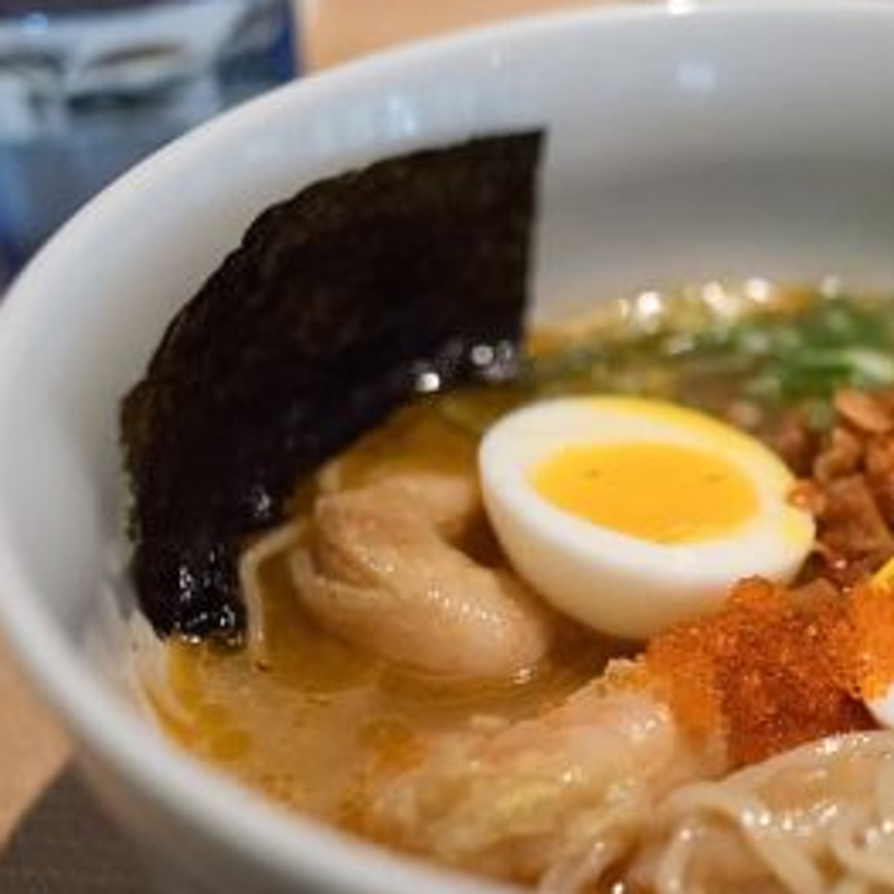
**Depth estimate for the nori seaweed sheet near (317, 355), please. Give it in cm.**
41.1

